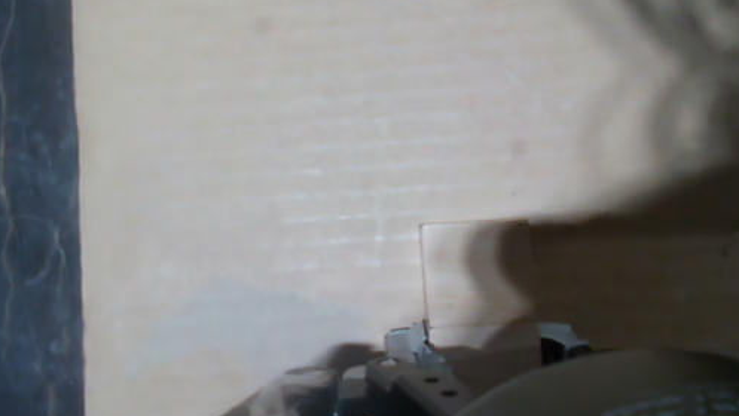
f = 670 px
1. Please determine how far apart the spot at [414, 116] and the small tan block located at [475, 272] are. (Unit: centimeters) Reply in plain English.
Close to 5.6 cm.
2. From this vantage point, how far off is the small tan block located at [475, 272], in centimeters? Reply in plain English.
It's 22.0 cm away.
3. Estimate depth: the spot at [414, 116]. (Unit: centimeters) Reply in plain English.
Roughly 22.5 cm.
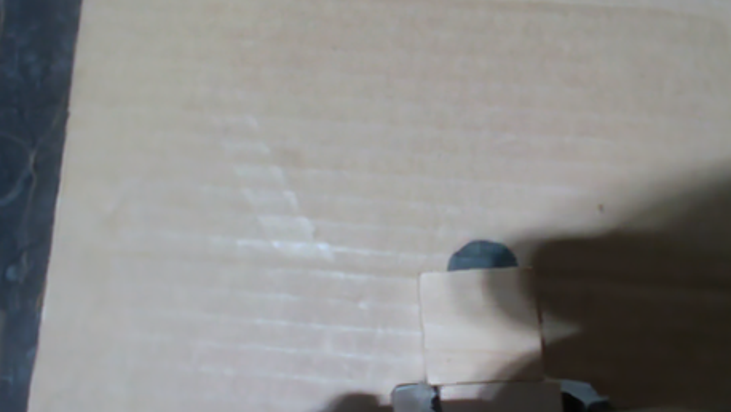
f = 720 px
4. Please determine how far apart the cardboard located at [291, 107] and the pale wooden block located at [498, 403] are. (Unit: centimeters) Reply in plain English.
Close to 11.1 cm.
5. From this vantage point, how far off is the cardboard located at [291, 107], in centimeters? Reply in plain English.
It's 23.3 cm away.
6. Estimate depth: the spot at [249, 376]. (Unit: centimeters) Reply in plain English.
Roughly 22.0 cm.
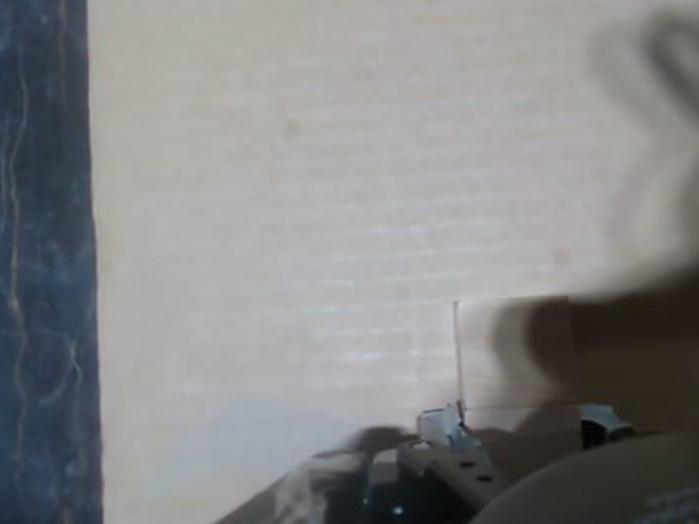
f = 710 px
7. Please determine how far apart the spot at [372, 387] and the pale tan block located at [515, 354] are. (Unit: centimeters) Reply in plain English.
Close to 4.9 cm.
8. From this vantage point, how far off is the spot at [233, 94], in centimeters? Reply in plain English.
It's 23.5 cm away.
9. Estimate depth: the pale tan block located at [515, 354]. (Unit: centimeters) Reply in plain English.
Roughly 19.7 cm.
